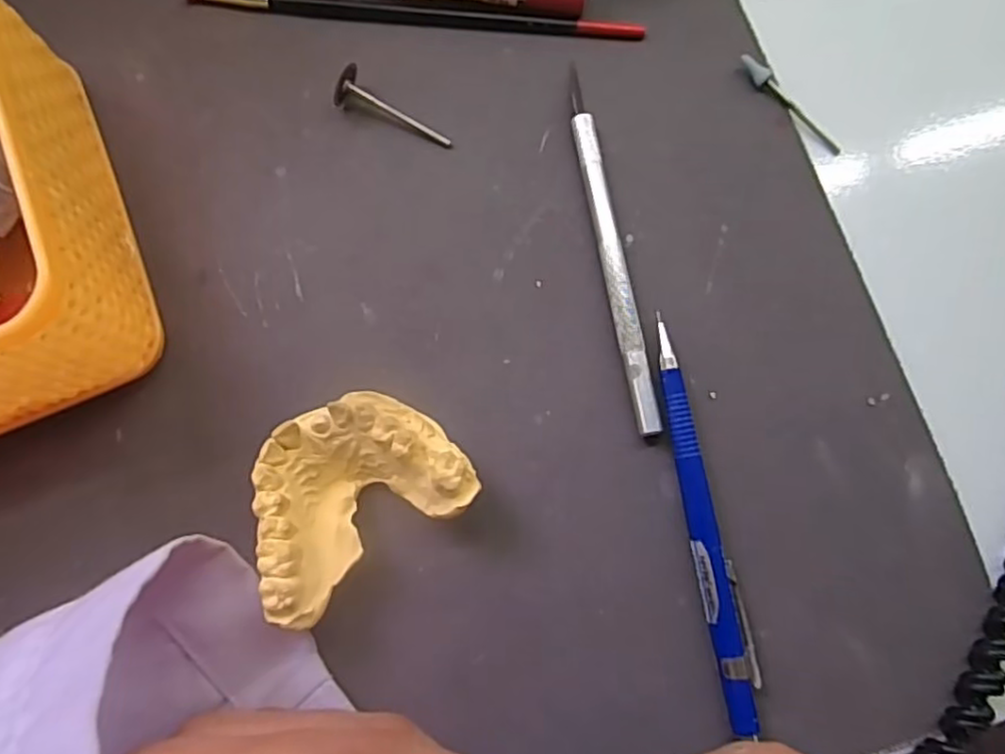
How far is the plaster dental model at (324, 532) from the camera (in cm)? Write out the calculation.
Edge pixels: (265, 618), (469, 459)
Real span across the line of sight ≈ 8.0 cm
Span in pixels = √((469 - 265)² + (618 - 459)²) = 259 px
Focal length ≈ 660 px
Depth = focal length × real span / span in pixels = 660 × 8.0 / 259 = 20.4 cm
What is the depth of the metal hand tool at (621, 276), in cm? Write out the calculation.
Edge pixels: (569, 71), (652, 436)
Real span across the line of sight ≈ 13.0 cm
Span in pixels = √((652 - 569)² + (436 - 71)²) = 374 px
Depth = focal length × real span / span in pixels = 660 × 13.0 / 374 = 22.9 cm
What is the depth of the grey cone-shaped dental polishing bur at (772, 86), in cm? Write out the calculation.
Edge pixels: (743, 54), (833, 154)
Real span across the line of sight ≈ 4.9 cm
Span in pixels = √((833 - 743)² + (154 - 54)²) = 135 px
Depth = focal length × real span / span in pixels = 660 × 4.9 / 135 = 24.0 cm
